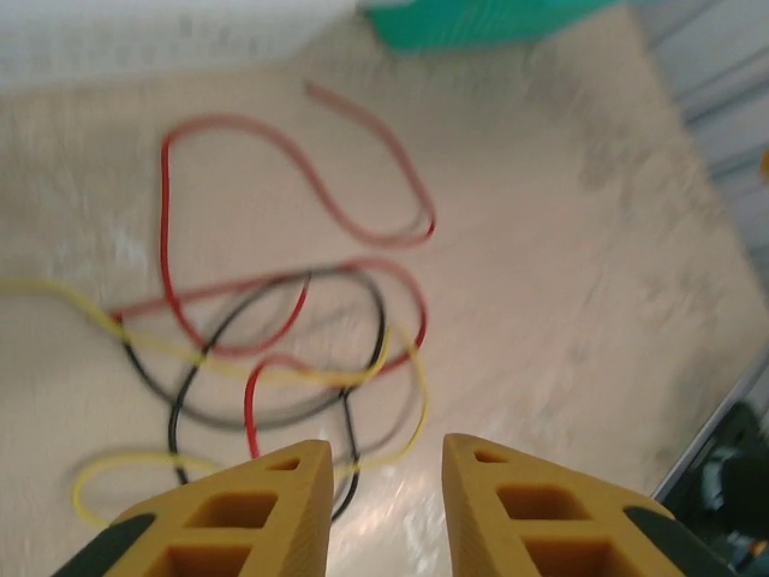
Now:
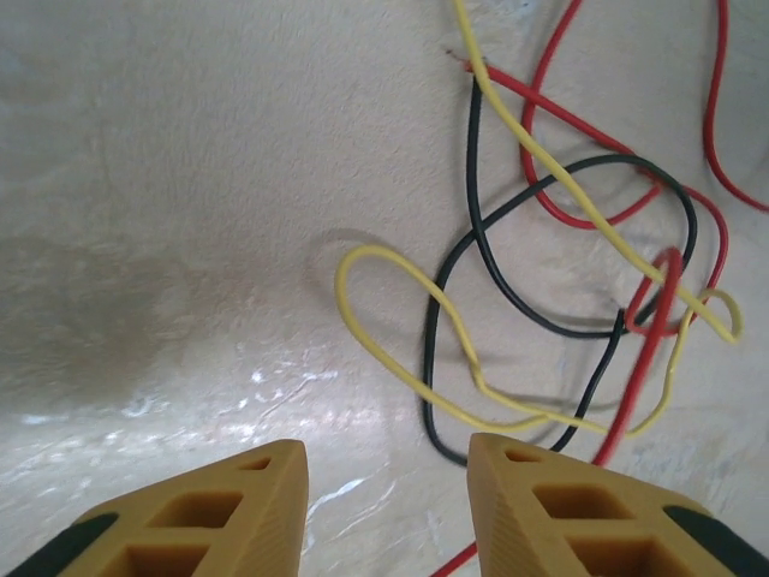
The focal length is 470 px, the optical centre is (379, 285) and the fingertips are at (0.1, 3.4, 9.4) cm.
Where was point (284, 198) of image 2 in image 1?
[18, 472]
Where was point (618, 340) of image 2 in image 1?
[347, 399]
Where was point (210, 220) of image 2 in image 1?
out of view
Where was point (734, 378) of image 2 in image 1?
[501, 347]
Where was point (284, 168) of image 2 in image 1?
[5, 450]
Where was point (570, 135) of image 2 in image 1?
[216, 299]
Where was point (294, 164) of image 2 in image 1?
[14, 447]
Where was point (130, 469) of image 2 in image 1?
out of view
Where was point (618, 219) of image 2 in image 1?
[291, 323]
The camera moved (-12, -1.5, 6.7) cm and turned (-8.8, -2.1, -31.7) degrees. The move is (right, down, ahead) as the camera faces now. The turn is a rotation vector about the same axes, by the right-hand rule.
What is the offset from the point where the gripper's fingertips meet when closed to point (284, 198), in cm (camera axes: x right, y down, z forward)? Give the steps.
In image 1: (18, 472)
Lens distortion: small
Without the rotation = (18, 472) rotated by (8.8, 2.1, 31.7) degrees = (26, 193)
Disparity in x = 26 − 284 = -258 px
Pixels from centre = 26 − 379 = -353 px
Depth = (focal length × move right − pixels from centre × move ahead) ÷ disparity = (470 × (-12) − (-353) × 6.7) ÷ (-258) = (-5640 − (-2365.1)) ÷ (-258) = -3274.9 ÷ (-258) = 12.7 cm
Right of the camera = (x − centre x) × depth ÷ focal length = (284 − 379) × 12.7 ÷ 470 = -2.6 cm
Down from the camera = (y − centre y) × depth ÷ focal length = (198 − 285) × 12.7 ÷ 470 = -2.4 cm
Offset = (right, down, depth) − fingertips = (-2.6, -2.4, 12.7) − (0.1, 3.4, 9.4) = (-2.7, -5.8, 3.3) cm
Between the fingers? no
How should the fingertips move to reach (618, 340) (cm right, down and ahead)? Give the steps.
In image 1: (347, 399)
Lens distortion: small
Without the rotation = (347, 399) rotated by (8.8, 2.1, 31.7) degrees = (329, 300)
Disparity in x = 329 − 618 = -289 px
Pixels from centre = 329 − 379 = -50 px
Depth = (focal length × move right − pixels from centre × move ahead) ÷ disparity = (470 × (-12) − (-50) × 6.7) ÷ (-289) = (-5640 − (-335)) ÷ (-289) = -5305 ÷ (-289) = 18.4 cm
Right of the camera = (x − centre x) × depth ÷ focal length = (618 − 379) × 18.4 ÷ 470 = 9.4 cm
Down from the camera = (y − centre y) × depth ÷ focal length = (340 − 285) × 18.4 ÷ 470 = 2.2 cm
Offset = (right, down, depth) − fingertips = (9.4, 2.2, 18.4) − (0.1, 3.4, 9.4) = (9.3, -1.2, 9.0) cm
Between the fingers? no
